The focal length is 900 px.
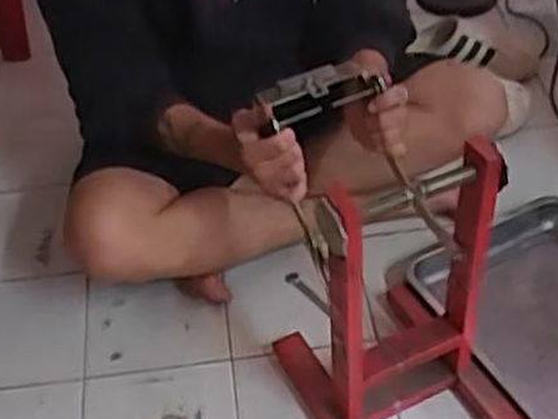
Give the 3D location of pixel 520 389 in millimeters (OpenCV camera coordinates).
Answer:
(324, 242, 1209)

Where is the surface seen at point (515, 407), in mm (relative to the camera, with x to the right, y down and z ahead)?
(312, 261, 1189)

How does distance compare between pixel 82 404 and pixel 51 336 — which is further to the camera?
pixel 51 336

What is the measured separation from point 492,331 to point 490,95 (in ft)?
1.129

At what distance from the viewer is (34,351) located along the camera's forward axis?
1335 millimetres

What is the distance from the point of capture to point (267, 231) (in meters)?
1.314

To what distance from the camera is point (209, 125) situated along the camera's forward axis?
46.90 inches

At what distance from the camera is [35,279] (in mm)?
1458

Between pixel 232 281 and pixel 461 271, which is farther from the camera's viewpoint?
pixel 232 281

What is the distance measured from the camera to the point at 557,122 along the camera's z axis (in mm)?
1732

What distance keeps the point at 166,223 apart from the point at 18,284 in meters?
0.375

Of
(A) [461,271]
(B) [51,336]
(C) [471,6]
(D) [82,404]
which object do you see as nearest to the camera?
(A) [461,271]

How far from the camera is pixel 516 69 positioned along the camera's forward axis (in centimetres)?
181.7

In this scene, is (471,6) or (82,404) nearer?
(82,404)

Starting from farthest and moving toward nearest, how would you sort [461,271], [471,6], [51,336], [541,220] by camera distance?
[471,6] → [541,220] → [51,336] → [461,271]

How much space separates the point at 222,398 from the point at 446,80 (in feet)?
1.826

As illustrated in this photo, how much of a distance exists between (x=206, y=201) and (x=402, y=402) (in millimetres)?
392

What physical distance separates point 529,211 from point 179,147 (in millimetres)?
608

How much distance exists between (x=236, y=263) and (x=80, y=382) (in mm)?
285

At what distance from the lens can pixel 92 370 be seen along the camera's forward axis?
128.8cm

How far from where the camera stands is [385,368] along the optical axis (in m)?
1.099

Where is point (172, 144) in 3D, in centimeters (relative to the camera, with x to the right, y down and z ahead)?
(-14.8, -9.1, 124.7)

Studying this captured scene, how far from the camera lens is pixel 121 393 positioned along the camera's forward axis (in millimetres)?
1252
